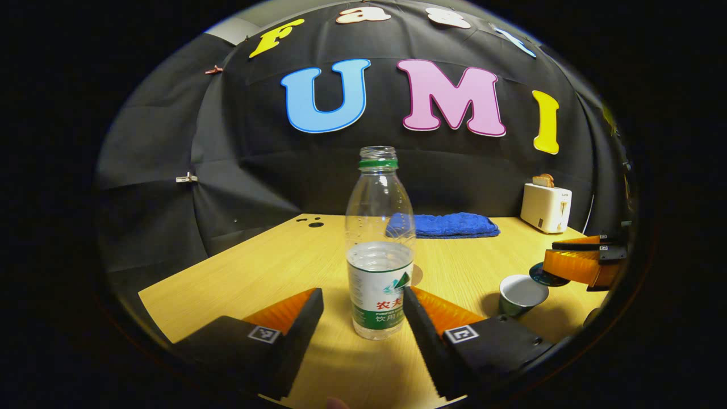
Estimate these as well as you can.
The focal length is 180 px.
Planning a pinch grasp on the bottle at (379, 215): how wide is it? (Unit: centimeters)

Approx. 5.5 centimeters.

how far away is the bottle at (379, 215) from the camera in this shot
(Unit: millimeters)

Approx. 134 millimeters.

